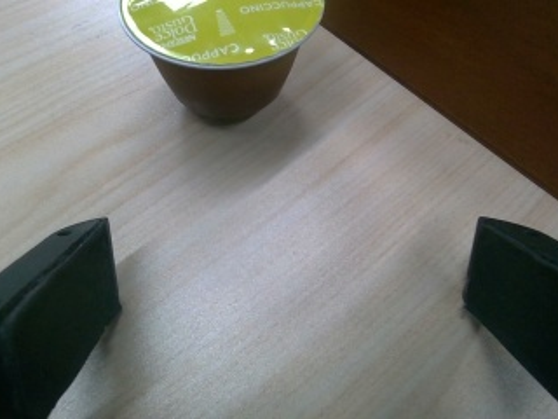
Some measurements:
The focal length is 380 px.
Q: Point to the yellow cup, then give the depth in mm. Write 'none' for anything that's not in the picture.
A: column 225, row 53, 89 mm
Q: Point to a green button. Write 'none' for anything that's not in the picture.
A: none
